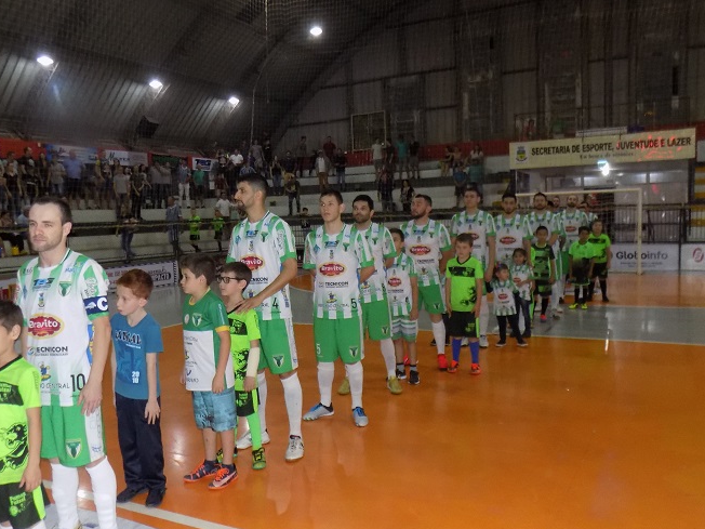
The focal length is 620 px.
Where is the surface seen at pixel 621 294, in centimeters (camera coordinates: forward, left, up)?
(1292, -547, -63)

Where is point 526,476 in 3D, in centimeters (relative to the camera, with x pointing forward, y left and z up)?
(414, -116, -142)

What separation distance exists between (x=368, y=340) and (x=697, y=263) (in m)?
12.3

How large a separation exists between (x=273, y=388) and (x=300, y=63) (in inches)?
827

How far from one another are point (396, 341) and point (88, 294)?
4.43 metres

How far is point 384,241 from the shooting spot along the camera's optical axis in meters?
6.02

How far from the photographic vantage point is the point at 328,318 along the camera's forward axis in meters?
5.14

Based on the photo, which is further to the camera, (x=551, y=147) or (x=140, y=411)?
(x=551, y=147)

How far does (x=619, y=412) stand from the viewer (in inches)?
213

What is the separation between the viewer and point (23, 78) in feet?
61.1

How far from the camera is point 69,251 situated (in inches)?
126

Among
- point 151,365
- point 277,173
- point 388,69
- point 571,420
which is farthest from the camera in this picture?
point 388,69

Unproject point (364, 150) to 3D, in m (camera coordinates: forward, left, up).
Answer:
(26.89, -0.50, 4.89)

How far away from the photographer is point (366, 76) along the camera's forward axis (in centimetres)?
2730

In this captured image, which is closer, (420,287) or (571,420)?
(571,420)

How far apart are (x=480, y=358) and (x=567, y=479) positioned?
362 cm

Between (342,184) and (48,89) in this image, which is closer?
(48,89)

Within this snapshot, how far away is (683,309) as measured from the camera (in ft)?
35.1

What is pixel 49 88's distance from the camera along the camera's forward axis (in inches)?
763

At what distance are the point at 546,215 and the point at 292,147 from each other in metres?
19.5

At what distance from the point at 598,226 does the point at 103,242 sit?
12.9 m

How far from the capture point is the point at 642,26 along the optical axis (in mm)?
23765

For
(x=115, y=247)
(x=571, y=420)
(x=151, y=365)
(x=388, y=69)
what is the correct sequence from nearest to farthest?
(x=151, y=365) → (x=571, y=420) → (x=115, y=247) → (x=388, y=69)
